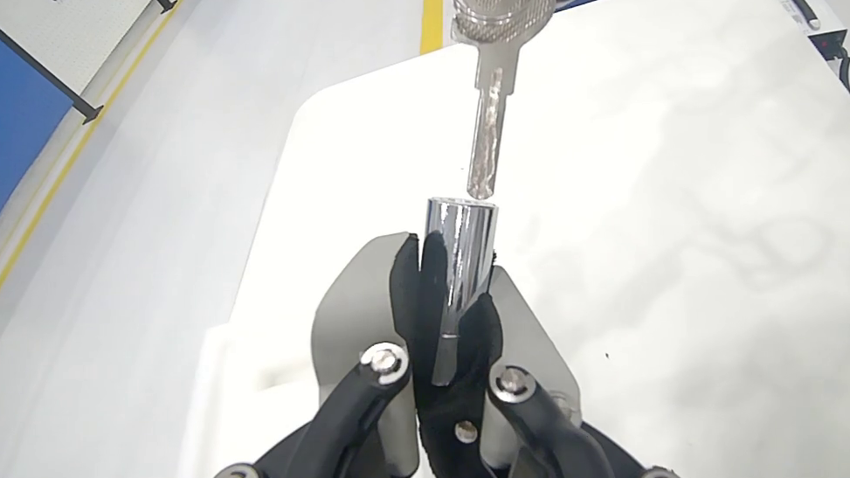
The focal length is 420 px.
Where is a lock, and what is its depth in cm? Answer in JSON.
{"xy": [461, 235], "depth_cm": 10.6}
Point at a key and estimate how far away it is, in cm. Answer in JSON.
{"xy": [492, 94], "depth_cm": 10.6}
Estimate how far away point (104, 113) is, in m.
2.730
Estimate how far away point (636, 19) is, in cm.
46.1
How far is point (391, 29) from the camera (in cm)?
191.1
